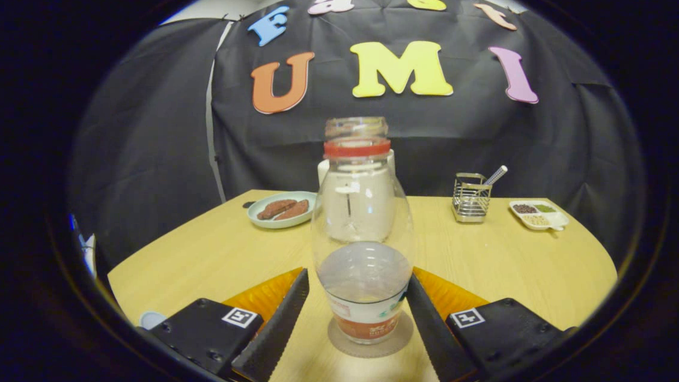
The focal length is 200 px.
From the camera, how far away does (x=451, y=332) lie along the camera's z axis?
0.055m

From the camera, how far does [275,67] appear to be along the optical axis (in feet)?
2.290

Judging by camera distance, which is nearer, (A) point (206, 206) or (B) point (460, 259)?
(B) point (460, 259)

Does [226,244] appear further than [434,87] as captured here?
No

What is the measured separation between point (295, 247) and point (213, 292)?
0.636 ft

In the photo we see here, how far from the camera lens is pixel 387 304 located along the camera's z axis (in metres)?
0.103

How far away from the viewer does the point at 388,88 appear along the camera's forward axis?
0.566 meters

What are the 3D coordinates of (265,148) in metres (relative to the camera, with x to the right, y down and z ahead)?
(-0.321, -0.211, 0.798)

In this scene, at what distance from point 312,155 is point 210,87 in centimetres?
85.6

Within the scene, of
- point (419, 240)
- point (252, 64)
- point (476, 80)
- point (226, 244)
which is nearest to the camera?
point (419, 240)

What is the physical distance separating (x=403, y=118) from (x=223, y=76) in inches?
39.98

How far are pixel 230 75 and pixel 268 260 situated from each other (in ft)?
3.567

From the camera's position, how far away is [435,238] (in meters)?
0.324

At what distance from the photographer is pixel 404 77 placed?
1.760ft

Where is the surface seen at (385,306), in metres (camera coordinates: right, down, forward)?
(0.028, 0.085, 0.103)

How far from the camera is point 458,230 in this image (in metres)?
0.327

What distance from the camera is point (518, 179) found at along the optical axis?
0.470 meters
